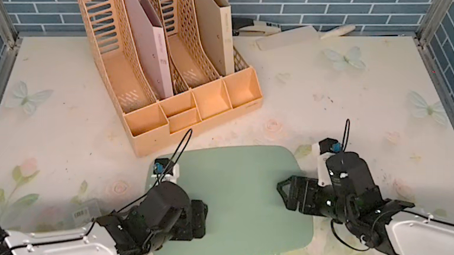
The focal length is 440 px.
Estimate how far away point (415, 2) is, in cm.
119.7
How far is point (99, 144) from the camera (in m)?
1.013
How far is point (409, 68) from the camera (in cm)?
118.4
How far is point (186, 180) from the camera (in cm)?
95.3
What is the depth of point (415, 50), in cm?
121.7
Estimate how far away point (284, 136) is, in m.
1.030
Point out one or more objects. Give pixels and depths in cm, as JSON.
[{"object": "peach plastic file organizer", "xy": [160, 28], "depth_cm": 82.4}, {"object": "pink folder", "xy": [150, 35], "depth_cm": 83.1}, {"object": "beige folder", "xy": [216, 15], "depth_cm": 88.0}]
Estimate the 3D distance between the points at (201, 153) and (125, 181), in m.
0.180
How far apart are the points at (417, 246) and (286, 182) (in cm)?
29.6
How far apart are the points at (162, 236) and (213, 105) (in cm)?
36.9
